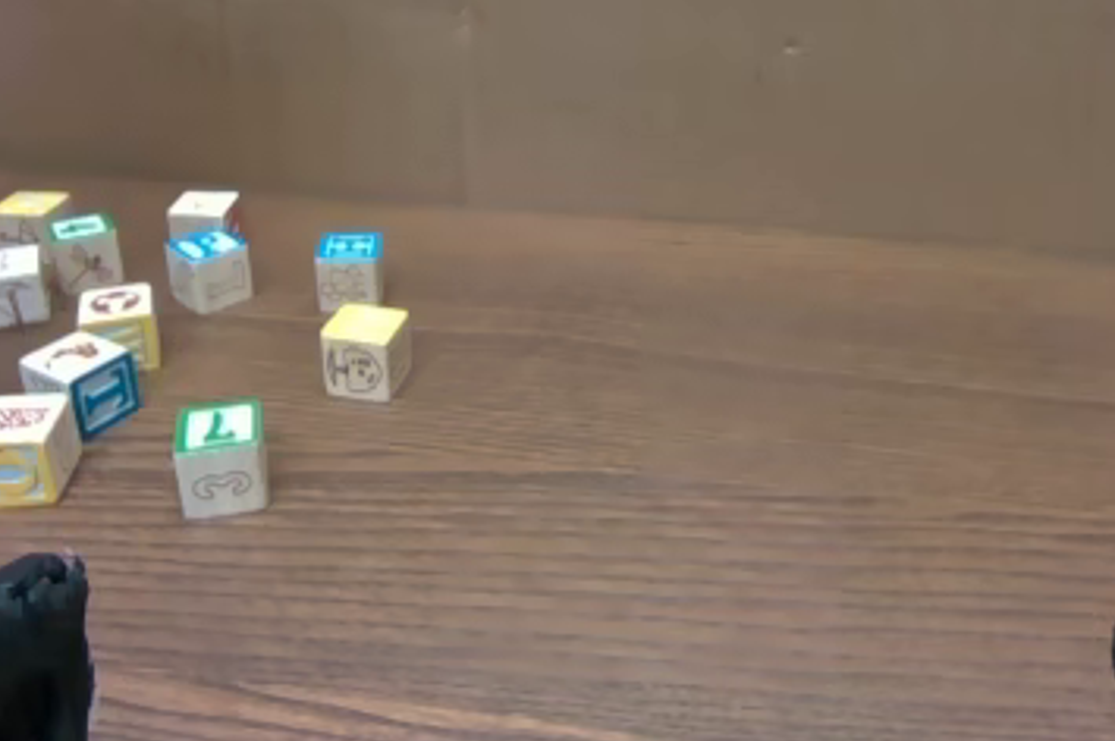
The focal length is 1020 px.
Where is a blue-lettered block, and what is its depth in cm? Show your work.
Position in the image: (86, 368)
Edges: (51, 346), (126, 413)
Apparent size = sqrt((126 - 51)^2 + (413 - 346)^2) = 101 px
Actual size: about 4.0 cm
Depth = focal length * actual size / apparent size = 1020 * 4.0 / 101 = 40.4 cm
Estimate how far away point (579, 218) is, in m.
0.641
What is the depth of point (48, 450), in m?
0.374
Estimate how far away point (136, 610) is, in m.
0.336
